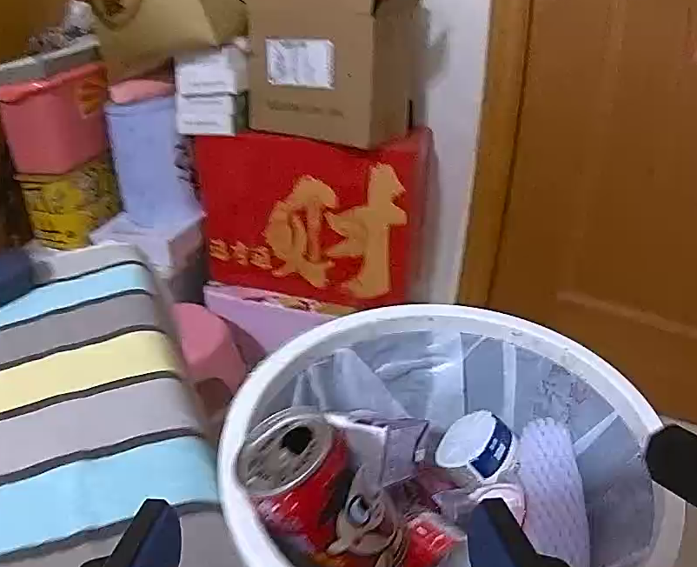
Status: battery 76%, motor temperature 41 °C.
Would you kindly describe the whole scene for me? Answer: A white-rimmed bin with a pale liner holds a red drink can, a small white tub with a blue label and other rubbish. To its left is a surface covered in striped fabric in grey, light blue and yellow. Behind are stacked boxes and containers, including a large red box with gold characters, and a brown wooden door stands on the right.
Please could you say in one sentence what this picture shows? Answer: It shows an indoor view over a lined bin of rubbish, with striped fabric on the left, stacked boxes behind and a wooden door on the right.
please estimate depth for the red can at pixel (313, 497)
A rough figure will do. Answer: Around 195 millimeters.
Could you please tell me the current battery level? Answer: The battery level is 76%.
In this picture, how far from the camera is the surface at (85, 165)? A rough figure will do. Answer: It's about 966 millimeters away.
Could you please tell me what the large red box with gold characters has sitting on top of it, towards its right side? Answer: A brown cardboard box
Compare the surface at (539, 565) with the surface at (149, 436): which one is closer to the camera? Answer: The surface at (539, 565) sits closer.
